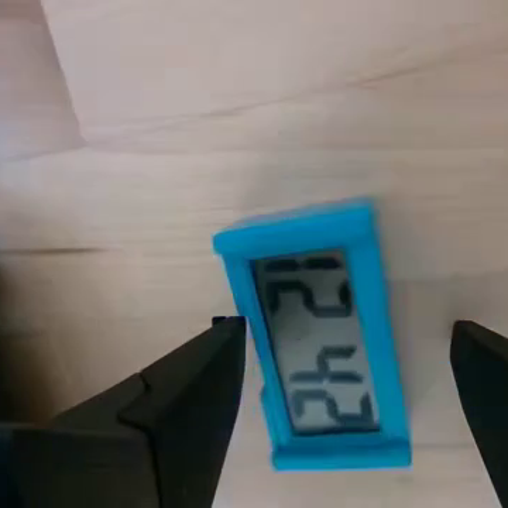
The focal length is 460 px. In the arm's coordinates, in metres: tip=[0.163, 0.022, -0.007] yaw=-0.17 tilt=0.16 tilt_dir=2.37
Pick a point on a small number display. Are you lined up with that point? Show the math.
Small number display: at (322, 354)
Going straight down, the gripper lands at: (347, 335)
Error right in the picture ≈ -0.006 m
Error up in the picture ≈ -0.006 m
Picture right, in the arm's axes = (cos(yaw), sin(yaw)) = (cos(-0.17), sin(-0.17)) = (0.986, -0.169)
Picture up, in the arm's axes = (-sin(yaw), cos(yaw)) = (0.169, 0.986)
Move = error right · picture right + error up · picture up = -0.006 · (0.986, -0.169) + (-0.006) · (0.169, 0.986) = (-0.007, -0.005) m
Goal = tip + move = (0.163, 0.022) + (-0.007, -0.005) = (0.156, 0.017) m
Distance to move = √((-0.007)² + (-0.005)²) = 0.009 m
Lined up (within 0.02 m)? 0.009 < 0.02, so yes
